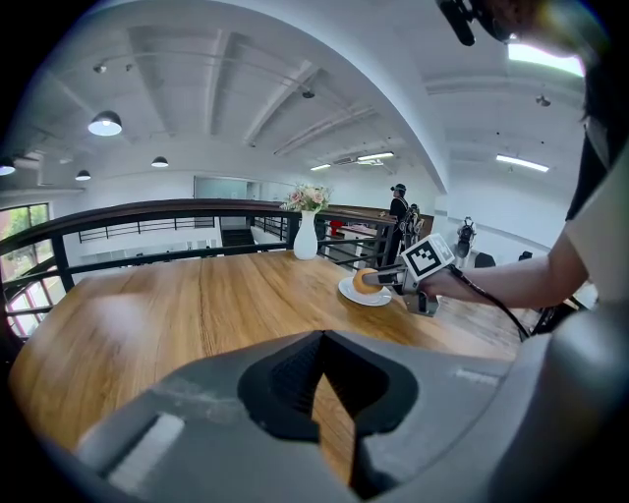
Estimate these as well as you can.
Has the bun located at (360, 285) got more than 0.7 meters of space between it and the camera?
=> no
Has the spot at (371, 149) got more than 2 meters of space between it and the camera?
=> yes
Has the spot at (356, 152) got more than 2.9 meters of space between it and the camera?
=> yes
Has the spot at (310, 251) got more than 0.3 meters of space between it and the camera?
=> yes
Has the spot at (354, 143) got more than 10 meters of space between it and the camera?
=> no
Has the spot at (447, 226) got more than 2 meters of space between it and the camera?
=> yes
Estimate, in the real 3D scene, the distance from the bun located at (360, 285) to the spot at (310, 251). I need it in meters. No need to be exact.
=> 0.3 meters
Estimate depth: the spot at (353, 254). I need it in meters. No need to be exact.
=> 2.3 meters
